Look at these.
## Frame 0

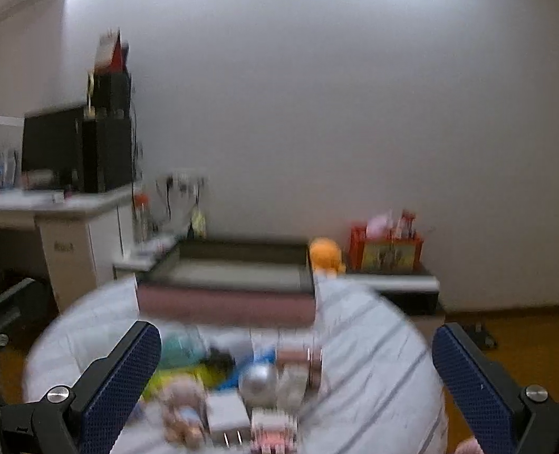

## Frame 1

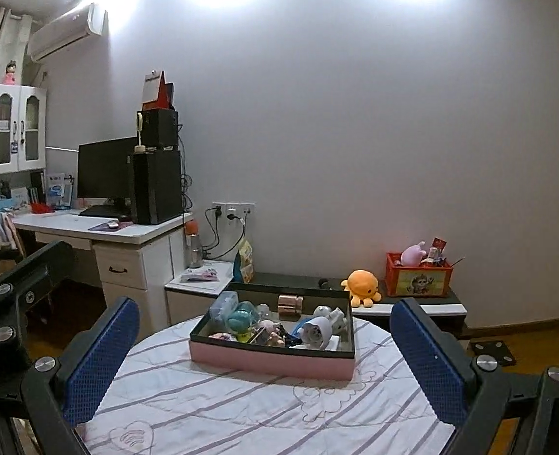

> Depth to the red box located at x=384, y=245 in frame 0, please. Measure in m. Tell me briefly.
1.41 metres or so.
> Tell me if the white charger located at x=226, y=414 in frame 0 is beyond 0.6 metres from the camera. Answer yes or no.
no
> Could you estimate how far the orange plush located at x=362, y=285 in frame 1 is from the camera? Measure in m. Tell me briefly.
1.30 metres.
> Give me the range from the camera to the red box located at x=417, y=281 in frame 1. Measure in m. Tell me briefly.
About 1.33 metres from the camera.
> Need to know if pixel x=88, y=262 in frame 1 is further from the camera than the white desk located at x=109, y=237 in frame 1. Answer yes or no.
yes
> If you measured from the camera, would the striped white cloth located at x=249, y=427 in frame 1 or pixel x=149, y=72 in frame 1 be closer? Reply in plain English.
Looks like the striped white cloth located at x=249, y=427 in frame 1.
